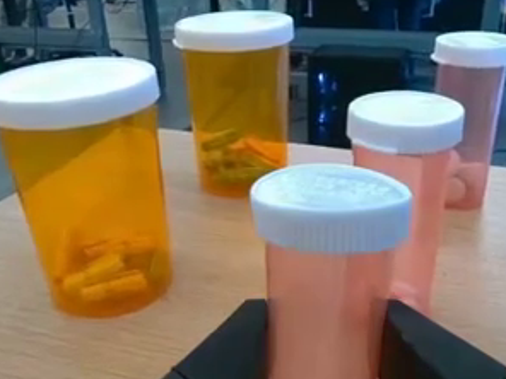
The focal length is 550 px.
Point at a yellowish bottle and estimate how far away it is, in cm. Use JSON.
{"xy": [72, 111], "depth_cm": 13.4}
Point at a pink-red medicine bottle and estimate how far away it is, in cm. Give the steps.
Pixel: (474, 53)
Edges: (474, 31), (474, 209)
Size in pixels = 209 - 31 = 178 px
Physical size ≈ 6.5 cm
Depth = focal length * physical size / size in pixels = 550 * 6.5 / 178 = 20.1 cm
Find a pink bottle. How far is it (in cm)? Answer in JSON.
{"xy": [330, 207], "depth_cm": 8.3}
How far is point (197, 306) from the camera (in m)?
0.17
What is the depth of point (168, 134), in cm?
29.4
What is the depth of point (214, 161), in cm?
22.7
